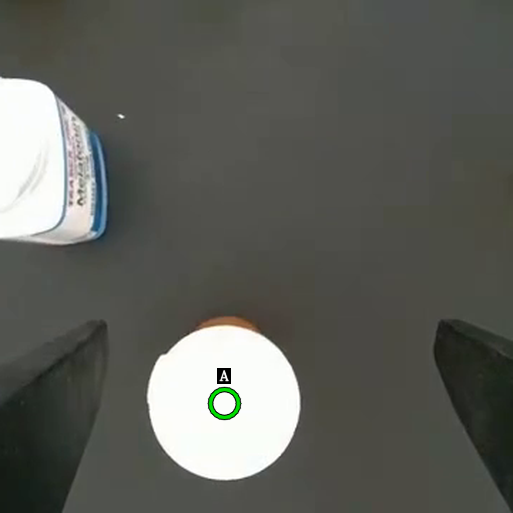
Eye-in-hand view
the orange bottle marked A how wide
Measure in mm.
44
